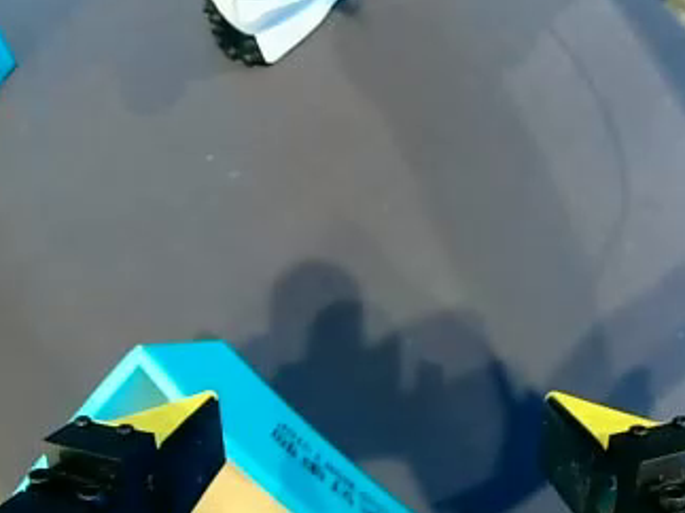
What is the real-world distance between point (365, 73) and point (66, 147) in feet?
0.988

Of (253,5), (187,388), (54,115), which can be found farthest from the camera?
(54,115)

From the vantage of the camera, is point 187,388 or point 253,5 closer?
point 187,388

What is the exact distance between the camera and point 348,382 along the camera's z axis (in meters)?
0.342

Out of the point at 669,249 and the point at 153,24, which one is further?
the point at 153,24

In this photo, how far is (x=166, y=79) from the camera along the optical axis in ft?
1.258

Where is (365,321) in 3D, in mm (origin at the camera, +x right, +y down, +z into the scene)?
(18, 51, 349)

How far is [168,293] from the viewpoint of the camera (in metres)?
0.353

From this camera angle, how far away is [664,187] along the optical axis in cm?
36.3

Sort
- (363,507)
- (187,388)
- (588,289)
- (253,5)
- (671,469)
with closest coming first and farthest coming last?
(671,469) < (187,388) < (363,507) < (253,5) < (588,289)

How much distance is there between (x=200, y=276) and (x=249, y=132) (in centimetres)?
12.9

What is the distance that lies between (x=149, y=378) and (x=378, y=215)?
0.717 feet

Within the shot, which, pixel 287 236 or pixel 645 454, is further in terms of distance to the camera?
pixel 287 236

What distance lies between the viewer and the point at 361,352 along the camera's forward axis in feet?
1.133

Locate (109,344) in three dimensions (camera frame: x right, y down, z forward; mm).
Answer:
(-202, 78, 346)

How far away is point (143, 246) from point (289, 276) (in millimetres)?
131

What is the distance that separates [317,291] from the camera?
13.88 inches

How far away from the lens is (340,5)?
0.394 metres

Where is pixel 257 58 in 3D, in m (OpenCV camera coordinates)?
(-0.080, -0.177, 0.372)

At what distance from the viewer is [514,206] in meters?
0.362

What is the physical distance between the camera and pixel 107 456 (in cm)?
6.7

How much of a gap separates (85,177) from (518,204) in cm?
39.5

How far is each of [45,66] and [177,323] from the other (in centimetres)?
33.2
